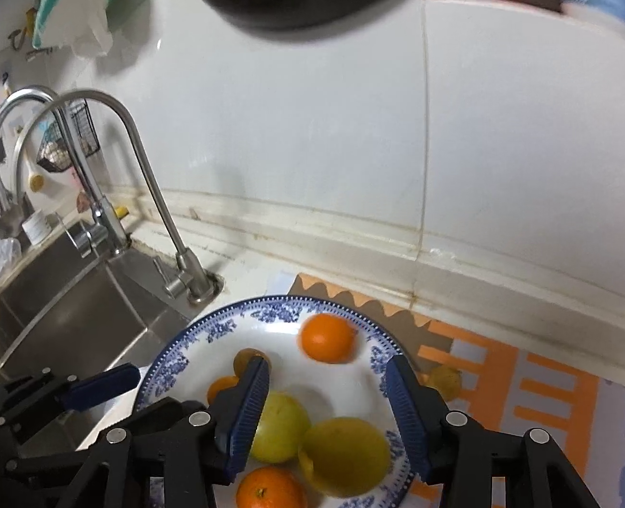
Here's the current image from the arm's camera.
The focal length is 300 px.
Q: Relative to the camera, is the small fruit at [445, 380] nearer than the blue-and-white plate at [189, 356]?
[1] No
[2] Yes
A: 2
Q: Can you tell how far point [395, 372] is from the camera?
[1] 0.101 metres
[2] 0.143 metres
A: 1
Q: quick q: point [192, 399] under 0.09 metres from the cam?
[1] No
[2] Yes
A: 1
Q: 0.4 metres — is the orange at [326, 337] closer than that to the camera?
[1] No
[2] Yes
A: 2
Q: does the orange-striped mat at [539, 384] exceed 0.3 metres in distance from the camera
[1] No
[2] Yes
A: 1
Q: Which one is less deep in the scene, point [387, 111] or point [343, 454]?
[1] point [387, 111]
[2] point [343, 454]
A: 2
